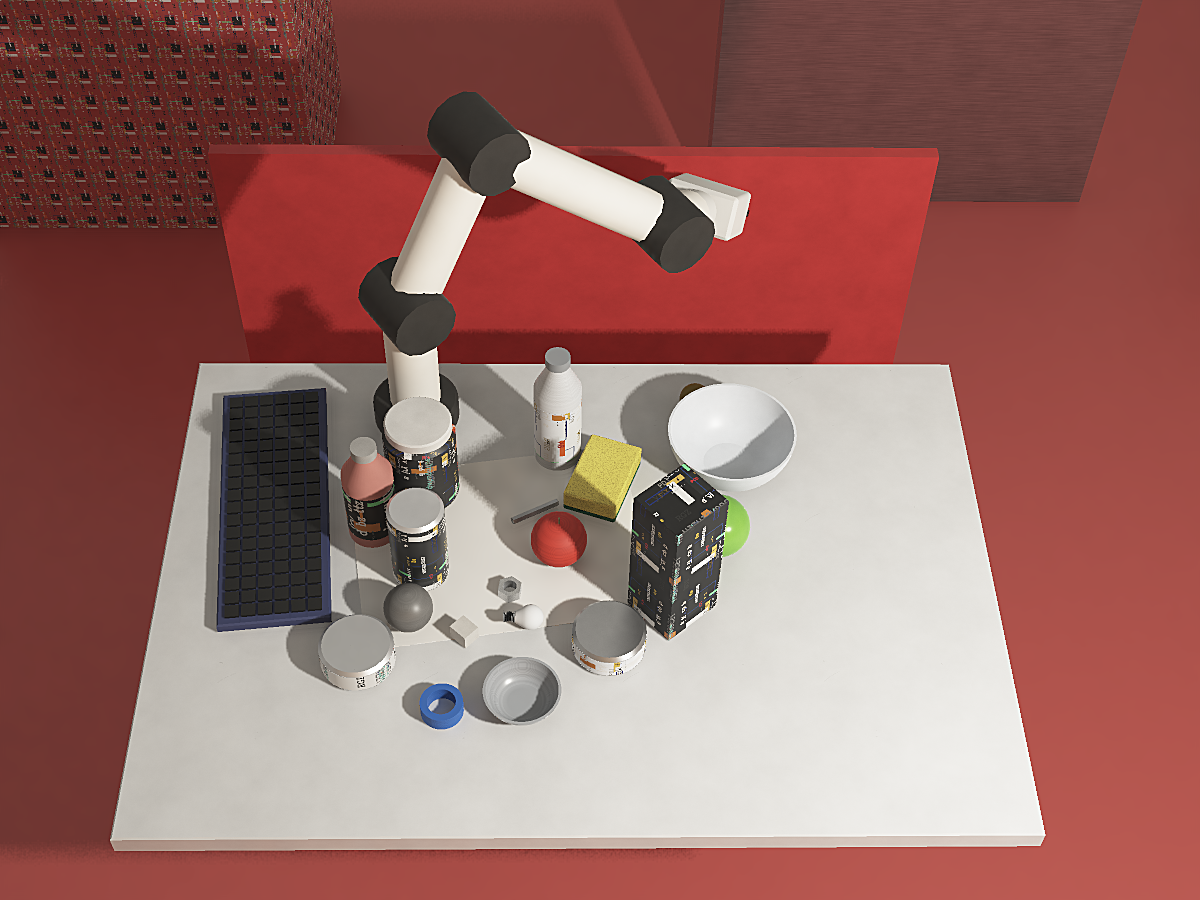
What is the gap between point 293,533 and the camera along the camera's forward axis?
2.000 m

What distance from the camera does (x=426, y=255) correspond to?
1.924m

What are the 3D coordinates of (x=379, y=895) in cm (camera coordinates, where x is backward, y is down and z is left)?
(-256.2, 68.1, 33.7)

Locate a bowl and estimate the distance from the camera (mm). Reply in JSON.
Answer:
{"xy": [522, 691], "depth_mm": 1878}

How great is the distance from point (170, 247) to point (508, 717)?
1942 millimetres

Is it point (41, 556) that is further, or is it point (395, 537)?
point (41, 556)

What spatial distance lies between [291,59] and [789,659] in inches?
70.67

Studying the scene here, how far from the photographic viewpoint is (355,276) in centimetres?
248.0

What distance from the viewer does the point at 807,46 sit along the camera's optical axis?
10.818 ft

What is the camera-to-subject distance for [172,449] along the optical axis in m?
3.126

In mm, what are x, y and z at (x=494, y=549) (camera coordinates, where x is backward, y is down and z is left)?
(-2009, 119, 126)

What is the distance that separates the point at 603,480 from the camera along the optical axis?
204.2cm

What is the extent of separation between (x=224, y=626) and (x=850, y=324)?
44.06 inches

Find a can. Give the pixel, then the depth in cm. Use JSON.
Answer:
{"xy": [609, 637], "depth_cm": 188.9}

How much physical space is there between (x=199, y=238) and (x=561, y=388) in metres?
1.743

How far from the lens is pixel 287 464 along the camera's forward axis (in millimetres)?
2066

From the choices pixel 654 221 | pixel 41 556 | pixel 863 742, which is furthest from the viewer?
pixel 41 556

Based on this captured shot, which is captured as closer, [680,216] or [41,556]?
[680,216]

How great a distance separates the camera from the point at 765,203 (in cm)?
238.4
